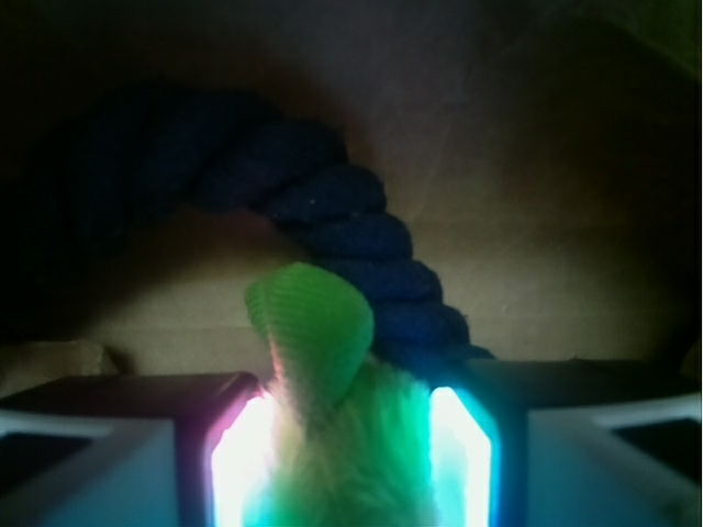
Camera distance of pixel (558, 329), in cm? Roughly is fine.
About 9 cm

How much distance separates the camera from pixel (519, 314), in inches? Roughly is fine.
About 3 in

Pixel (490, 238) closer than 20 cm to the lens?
Yes

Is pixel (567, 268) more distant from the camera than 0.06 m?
Yes

